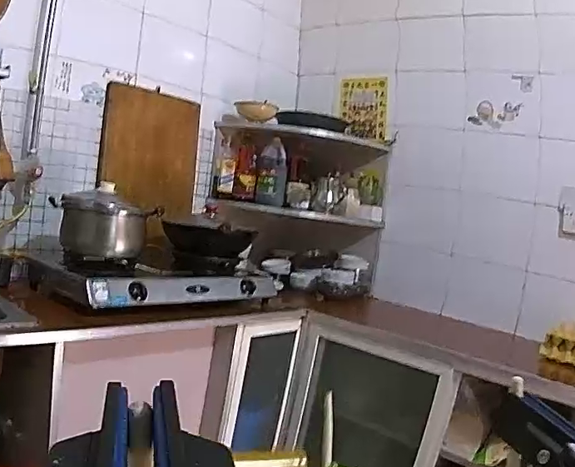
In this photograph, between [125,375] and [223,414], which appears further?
[223,414]

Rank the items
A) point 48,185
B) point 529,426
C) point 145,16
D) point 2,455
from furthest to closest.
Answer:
point 145,16
point 48,185
point 2,455
point 529,426

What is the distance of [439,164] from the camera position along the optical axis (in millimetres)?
2057

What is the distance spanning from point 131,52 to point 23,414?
128.3 centimetres

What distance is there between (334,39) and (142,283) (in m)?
1.66

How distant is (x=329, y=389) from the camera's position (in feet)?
5.43

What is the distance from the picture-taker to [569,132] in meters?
1.73

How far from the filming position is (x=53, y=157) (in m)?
1.52

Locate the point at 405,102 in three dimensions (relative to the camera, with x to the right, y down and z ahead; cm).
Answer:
(53.4, -55.8, 215.7)

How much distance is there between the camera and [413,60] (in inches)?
84.03

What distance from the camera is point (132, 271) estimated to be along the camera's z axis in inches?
52.75

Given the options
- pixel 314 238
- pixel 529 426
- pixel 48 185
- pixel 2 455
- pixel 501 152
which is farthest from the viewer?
pixel 314 238

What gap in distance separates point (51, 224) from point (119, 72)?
0.59m

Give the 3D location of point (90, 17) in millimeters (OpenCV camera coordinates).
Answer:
(-628, -758, 1563)

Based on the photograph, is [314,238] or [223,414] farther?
[314,238]

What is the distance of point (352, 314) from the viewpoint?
68.89 inches

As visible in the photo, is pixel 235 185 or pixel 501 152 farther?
pixel 235 185

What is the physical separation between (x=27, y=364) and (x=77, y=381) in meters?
0.14

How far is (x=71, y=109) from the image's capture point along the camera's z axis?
1.55 m

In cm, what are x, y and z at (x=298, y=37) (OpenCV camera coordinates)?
(9.7, -97.6, 248.0)

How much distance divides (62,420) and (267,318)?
704 millimetres

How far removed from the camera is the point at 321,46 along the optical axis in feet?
7.93

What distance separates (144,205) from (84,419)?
890 mm
